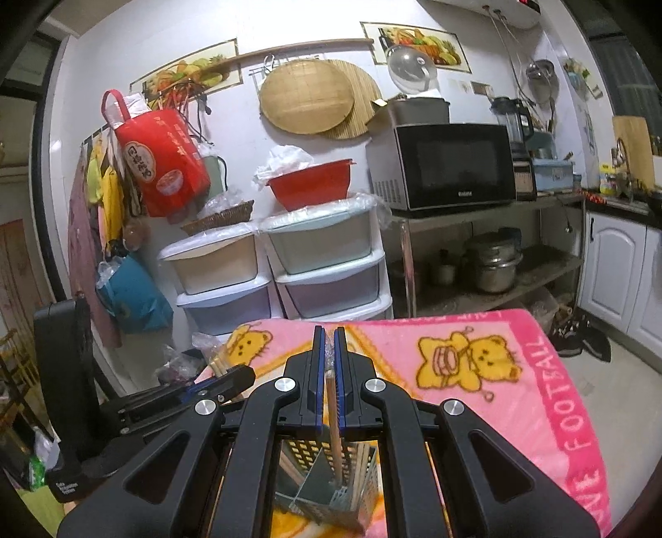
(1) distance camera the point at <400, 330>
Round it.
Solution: approximately 0.58 metres
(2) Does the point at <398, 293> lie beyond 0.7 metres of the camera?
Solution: yes
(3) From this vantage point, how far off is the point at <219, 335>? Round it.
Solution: approximately 0.80 metres
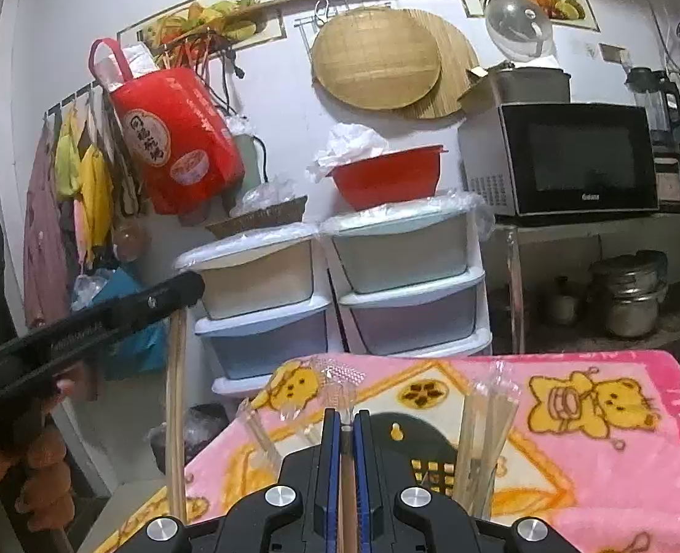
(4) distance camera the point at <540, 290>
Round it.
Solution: approximately 1.08 metres
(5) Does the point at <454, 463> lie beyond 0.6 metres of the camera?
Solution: no
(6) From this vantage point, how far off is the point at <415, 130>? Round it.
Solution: approximately 1.07 metres
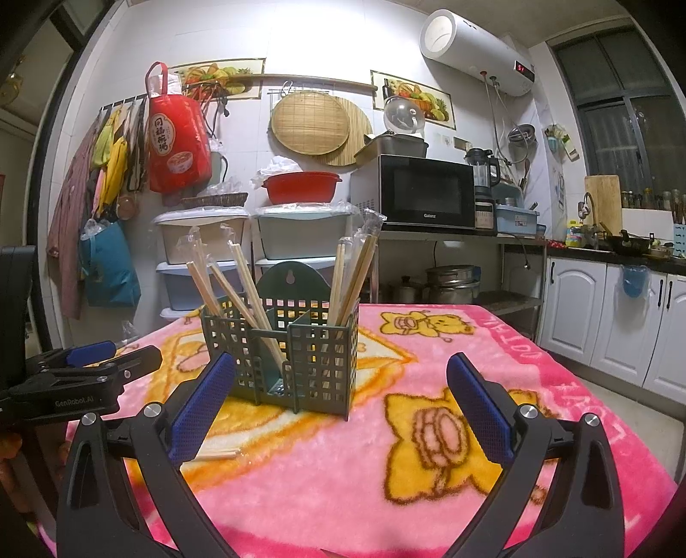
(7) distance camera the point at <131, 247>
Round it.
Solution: approximately 0.92 metres
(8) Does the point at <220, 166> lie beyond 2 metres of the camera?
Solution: no
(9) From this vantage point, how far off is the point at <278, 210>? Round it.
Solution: approximately 0.79 metres
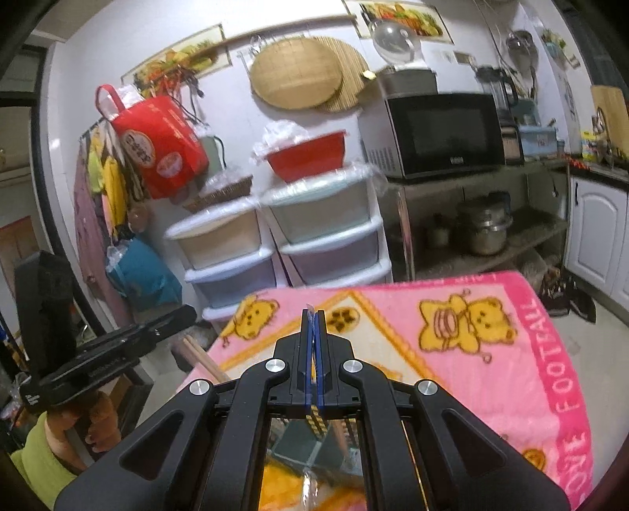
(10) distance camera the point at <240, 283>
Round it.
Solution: approximately 0.79 metres
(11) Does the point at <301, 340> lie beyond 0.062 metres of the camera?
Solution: yes
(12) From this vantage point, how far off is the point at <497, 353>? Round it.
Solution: approximately 0.31 metres
